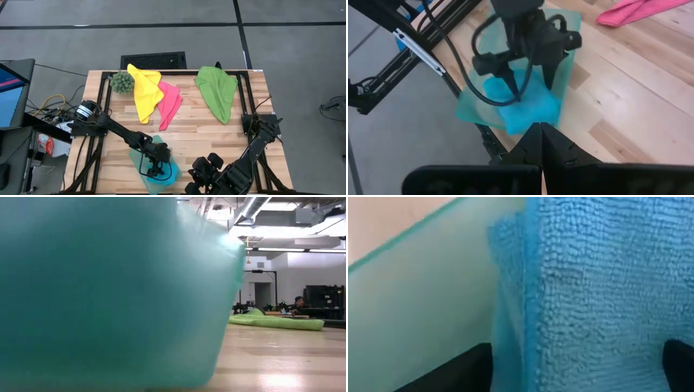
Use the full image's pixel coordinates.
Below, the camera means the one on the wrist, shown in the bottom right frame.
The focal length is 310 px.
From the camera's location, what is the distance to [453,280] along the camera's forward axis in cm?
13.7

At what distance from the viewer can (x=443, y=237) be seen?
0.140 metres

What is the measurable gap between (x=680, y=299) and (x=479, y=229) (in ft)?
0.308

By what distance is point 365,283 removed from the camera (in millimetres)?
125

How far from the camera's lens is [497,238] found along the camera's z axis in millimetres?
95

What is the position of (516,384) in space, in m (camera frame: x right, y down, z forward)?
(-0.001, 0.030, 0.103)

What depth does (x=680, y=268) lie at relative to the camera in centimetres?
9.0

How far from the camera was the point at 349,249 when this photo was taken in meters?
0.126

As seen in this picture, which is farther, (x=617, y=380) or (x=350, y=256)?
(x=350, y=256)

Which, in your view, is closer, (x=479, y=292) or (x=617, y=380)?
(x=617, y=380)

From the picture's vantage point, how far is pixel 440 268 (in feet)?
0.447

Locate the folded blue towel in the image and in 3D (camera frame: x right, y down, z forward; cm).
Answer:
(651,308), at (4.1, 0.5, 9.5)

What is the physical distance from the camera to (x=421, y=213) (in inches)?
5.49

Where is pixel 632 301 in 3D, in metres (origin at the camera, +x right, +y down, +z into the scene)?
(0.035, 0.002, 0.094)

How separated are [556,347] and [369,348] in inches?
2.86

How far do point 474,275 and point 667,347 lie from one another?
85mm

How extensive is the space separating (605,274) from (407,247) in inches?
3.37

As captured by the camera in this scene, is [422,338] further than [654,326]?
Yes
